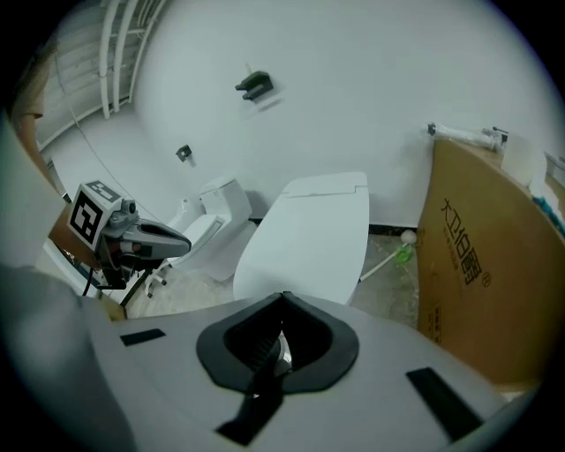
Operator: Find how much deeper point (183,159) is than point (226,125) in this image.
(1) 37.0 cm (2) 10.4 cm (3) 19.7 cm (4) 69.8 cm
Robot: (1)
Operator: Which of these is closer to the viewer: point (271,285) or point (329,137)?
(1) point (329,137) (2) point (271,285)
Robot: (2)
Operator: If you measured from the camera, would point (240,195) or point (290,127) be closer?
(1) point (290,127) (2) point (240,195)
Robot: (1)
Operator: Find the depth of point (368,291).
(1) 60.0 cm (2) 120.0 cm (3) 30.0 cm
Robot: (1)
